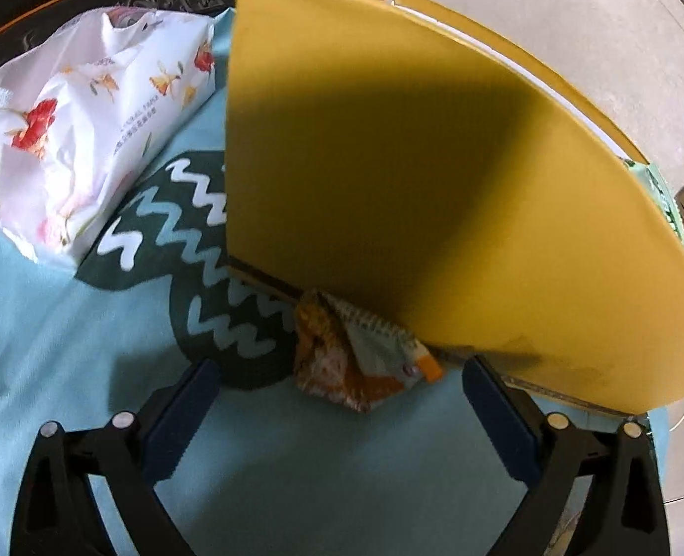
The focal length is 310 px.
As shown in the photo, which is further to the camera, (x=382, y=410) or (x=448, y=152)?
(x=382, y=410)

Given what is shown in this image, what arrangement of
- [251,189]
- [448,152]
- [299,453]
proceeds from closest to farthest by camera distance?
1. [448,152]
2. [251,189]
3. [299,453]

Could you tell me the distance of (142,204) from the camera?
0.411 ft

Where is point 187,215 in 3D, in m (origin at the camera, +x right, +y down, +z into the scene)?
(-0.078, -0.031, 0.137)

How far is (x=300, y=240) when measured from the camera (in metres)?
0.096

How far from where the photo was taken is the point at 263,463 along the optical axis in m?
0.100

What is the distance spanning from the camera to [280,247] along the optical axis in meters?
0.102

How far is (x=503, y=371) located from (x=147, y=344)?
15.9 cm

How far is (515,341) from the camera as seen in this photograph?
0.335 feet

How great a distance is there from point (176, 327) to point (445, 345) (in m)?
0.114

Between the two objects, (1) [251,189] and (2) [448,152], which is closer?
(2) [448,152]

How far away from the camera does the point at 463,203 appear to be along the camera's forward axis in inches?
2.55

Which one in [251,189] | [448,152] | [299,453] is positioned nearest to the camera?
[448,152]

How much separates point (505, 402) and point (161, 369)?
12.6 centimetres

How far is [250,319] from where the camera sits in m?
0.127

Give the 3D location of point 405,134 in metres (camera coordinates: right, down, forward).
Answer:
(0.013, -0.029, 0.056)

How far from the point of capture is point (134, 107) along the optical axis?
11.5 cm

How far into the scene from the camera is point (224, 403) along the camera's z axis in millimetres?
108

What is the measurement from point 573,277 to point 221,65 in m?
0.304

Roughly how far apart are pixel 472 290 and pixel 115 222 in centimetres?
15.7

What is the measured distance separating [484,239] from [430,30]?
50 millimetres

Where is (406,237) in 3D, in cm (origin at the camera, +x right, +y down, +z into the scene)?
(1.7, -1.1, 8.0)

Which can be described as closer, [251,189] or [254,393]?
[251,189]
